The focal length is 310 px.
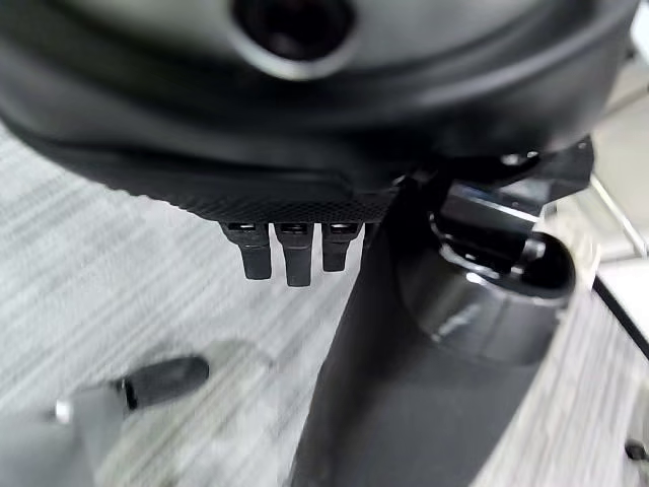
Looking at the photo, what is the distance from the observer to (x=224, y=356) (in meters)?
0.58

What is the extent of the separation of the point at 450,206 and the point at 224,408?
2.026ft

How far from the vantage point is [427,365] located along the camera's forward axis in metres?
0.07

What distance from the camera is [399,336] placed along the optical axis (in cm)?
7.2

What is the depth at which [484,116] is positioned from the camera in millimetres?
54

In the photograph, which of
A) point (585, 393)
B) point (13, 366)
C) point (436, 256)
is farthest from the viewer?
point (585, 393)

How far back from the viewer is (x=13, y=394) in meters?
0.46

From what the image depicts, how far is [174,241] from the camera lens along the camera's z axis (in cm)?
60.1

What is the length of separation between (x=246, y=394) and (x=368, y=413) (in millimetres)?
573

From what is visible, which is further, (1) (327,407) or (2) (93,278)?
(2) (93,278)

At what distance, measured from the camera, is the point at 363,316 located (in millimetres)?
83

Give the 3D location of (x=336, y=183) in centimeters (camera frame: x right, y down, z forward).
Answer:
(-0.1, -1.6, 6.8)

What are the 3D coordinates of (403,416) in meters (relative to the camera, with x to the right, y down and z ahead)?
(0.016, 0.040, 0.077)

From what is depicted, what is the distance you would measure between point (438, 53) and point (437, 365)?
59 mm

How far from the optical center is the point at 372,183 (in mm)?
69

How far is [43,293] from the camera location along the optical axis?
20.08 inches

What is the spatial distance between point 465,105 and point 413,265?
1.27 inches

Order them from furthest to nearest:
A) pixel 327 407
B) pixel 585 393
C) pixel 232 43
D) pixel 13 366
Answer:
1. pixel 585 393
2. pixel 13 366
3. pixel 327 407
4. pixel 232 43

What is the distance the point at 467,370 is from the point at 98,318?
2.108 ft

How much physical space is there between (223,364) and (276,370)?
3.94 inches

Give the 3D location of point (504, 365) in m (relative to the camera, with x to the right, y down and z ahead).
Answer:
(0.034, 0.023, 0.064)

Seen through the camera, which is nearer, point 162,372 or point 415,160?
point 415,160

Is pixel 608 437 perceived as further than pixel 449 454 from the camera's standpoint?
Yes
